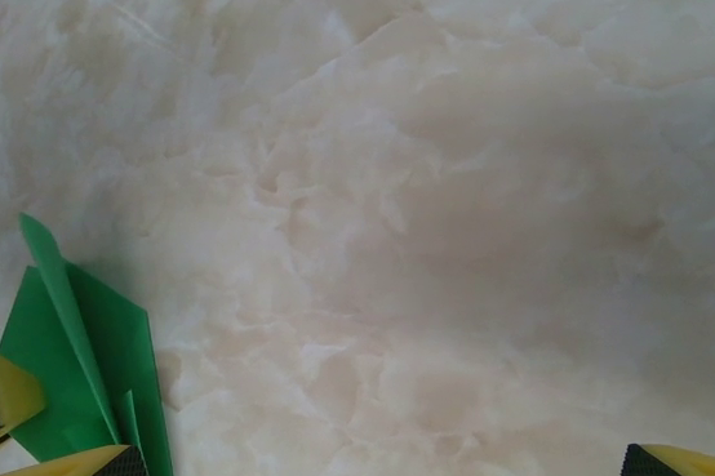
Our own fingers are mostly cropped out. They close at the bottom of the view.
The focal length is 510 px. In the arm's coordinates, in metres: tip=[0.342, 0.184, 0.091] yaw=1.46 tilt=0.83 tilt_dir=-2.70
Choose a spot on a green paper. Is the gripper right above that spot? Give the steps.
Green paper: pixel (74, 332)
Going straight down, the gripper lands at: (509, 440)
Gap right in the image ≈ -0.205 m
Gap up in the image ≈ 0.046 m
Image right, in the arm's axes = (cos(yaw), sin(yaw)) = (cos(1.46), sin(1.46)) = (0.111, 0.994)
Image up, in the arm's axes = (-sin(yaw), cos(yaw)) = (-0.994, 0.111)
Move = gap right × image right + gap up × image up = -0.205 × (0.111, 0.994) + 0.046 × (-0.994, 0.111) = (-0.068, -0.199) m
Goal = tip + move = (0.342, 0.184) + (-0.068, -0.199) = (0.274, -0.015) m
Length of the move = √((-0.068)² + (-0.199)²) = 0.210 m
Lined up (within 0.02 m)? 0.210 ≥ 0.02, so no
